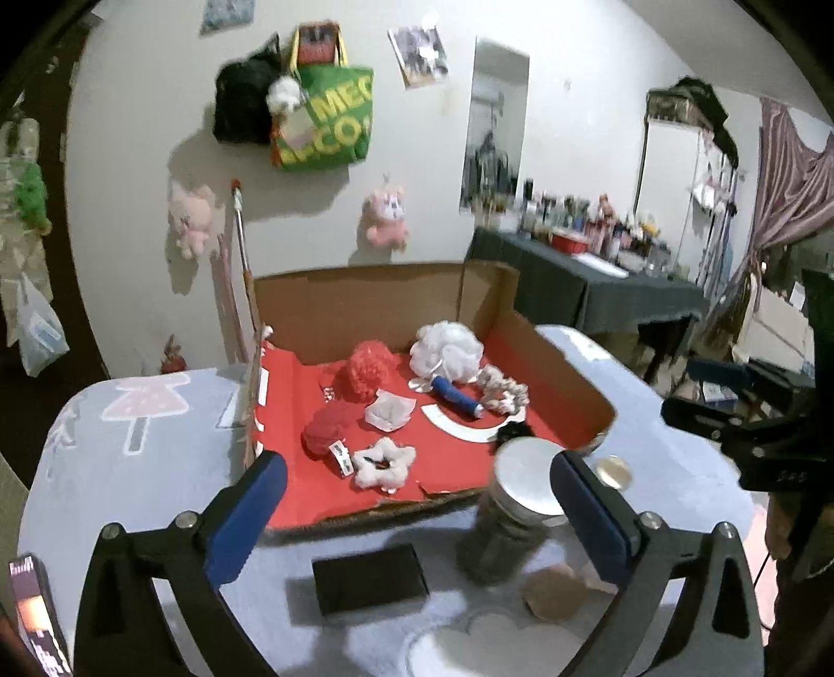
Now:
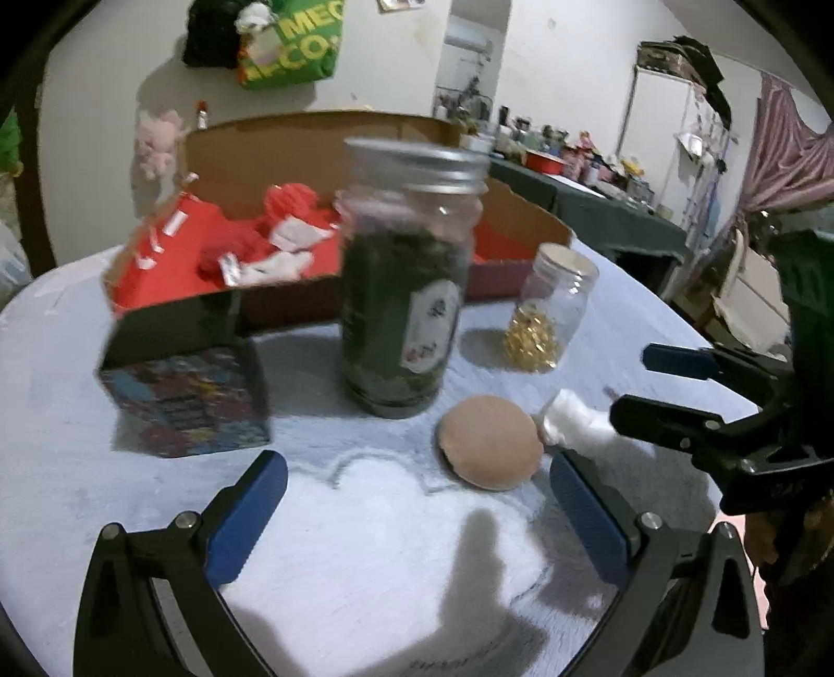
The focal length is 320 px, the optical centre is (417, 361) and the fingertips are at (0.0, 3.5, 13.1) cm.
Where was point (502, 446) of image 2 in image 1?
[563, 601]
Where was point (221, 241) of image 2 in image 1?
[326, 427]
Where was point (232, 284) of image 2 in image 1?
[348, 474]
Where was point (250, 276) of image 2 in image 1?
[366, 471]
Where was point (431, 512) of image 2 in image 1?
[523, 638]
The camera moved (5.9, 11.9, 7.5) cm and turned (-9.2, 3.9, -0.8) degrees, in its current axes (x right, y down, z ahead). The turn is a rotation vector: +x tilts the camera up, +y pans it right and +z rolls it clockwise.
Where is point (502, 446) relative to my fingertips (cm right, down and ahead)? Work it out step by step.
In image 1: (563, 601)
Lens distortion: too large to triangulate
Estimated depth ≈ 14.8 cm
Right of the camera ≈ 4.1 cm
Down from the camera ≈ 4.1 cm
From the fingertips = (right, down, depth) − fingertips = (4.1, 4.1, 14.8) − (0.0, 3.5, 13.1) = (4.1, 0.6, 1.7) cm
Between the fingers? maybe
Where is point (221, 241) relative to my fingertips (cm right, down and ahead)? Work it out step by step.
In image 1: (326, 427)
Lens distortion: too large to triangulate
Estimated depth ≈ 22.5 cm
Right of the camera ≈ -17.0 cm
Down from the camera ≈ -10.4 cm
From the fingertips = (right, down, depth) − fingertips = (-17.0, -10.4, 22.5) − (0.0, 3.5, 13.1) = (-17.0, -13.9, 9.4) cm
Between the fingers? no
